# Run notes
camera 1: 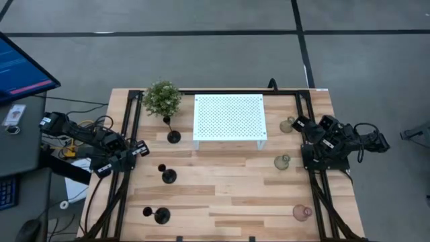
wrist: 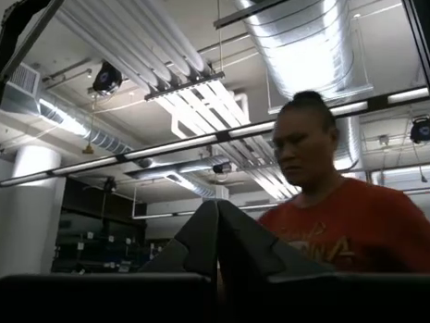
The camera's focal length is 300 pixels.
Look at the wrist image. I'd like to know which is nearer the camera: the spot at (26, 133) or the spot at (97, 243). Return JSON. {"answer": "spot at (26, 133)"}
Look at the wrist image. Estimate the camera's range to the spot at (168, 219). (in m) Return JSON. {"answer_m": 5.45}
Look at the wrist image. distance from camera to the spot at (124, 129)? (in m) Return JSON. {"answer_m": 3.63}
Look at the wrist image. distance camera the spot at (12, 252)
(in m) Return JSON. {"answer_m": 3.21}
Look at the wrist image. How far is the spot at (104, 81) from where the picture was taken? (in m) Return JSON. {"answer_m": 2.62}
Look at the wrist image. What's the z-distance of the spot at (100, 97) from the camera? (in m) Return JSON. {"answer_m": 3.04}
